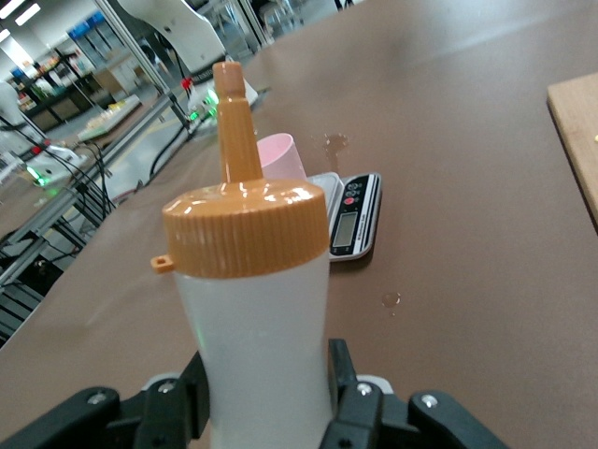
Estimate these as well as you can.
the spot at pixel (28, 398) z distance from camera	49.7 centimeters
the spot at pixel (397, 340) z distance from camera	31.7 centimeters
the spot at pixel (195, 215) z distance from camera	9.3 centimeters
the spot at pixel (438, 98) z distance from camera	57.9 centimeters
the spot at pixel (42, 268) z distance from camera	131.8 centimeters
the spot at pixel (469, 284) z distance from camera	32.5 centimeters
